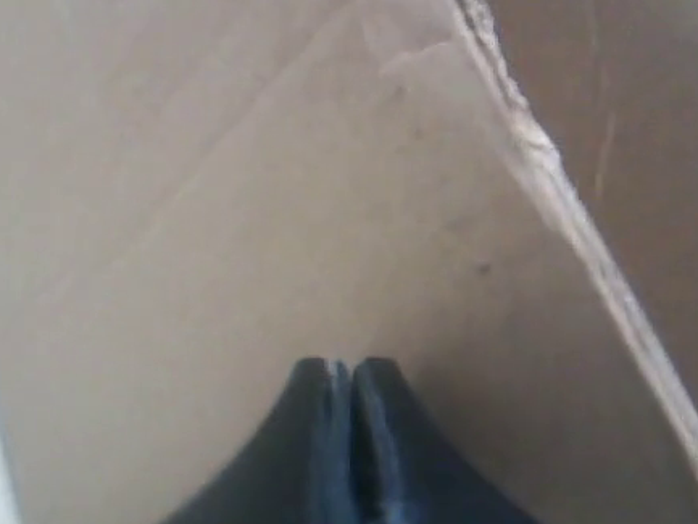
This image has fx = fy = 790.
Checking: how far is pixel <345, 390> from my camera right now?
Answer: 10.8 centimeters.
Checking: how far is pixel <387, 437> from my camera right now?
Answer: Maybe 9.2 centimeters.
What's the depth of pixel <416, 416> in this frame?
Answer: Approximately 9.8 centimeters.
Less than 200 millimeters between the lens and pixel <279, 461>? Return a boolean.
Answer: True
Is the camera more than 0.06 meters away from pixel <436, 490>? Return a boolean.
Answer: True
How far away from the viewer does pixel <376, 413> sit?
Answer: That's 9.8 centimeters.
